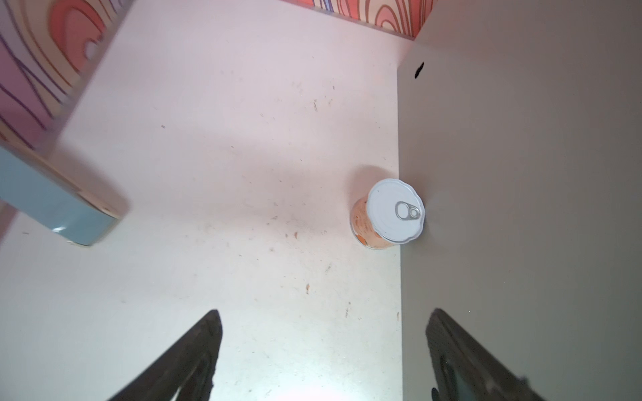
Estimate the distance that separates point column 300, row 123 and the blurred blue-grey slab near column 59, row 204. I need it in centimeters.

27.9 cm

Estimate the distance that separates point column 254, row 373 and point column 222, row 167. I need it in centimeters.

23.3 cm

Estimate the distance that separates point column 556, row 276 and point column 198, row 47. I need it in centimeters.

48.8 cm

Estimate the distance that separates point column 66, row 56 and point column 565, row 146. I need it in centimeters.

59.6 cm

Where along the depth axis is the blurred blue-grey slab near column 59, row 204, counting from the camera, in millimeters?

211 mm

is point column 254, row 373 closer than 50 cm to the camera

Yes

